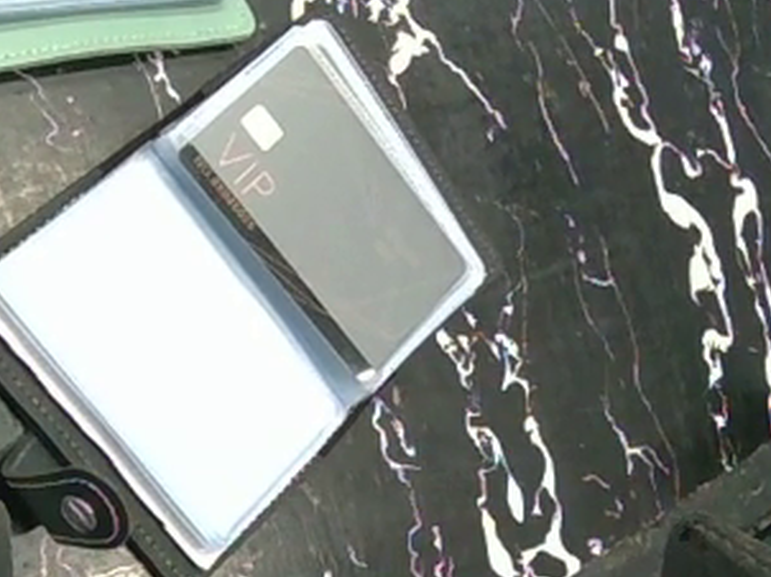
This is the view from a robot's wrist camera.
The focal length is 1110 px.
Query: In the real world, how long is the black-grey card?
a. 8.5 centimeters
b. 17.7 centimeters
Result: a
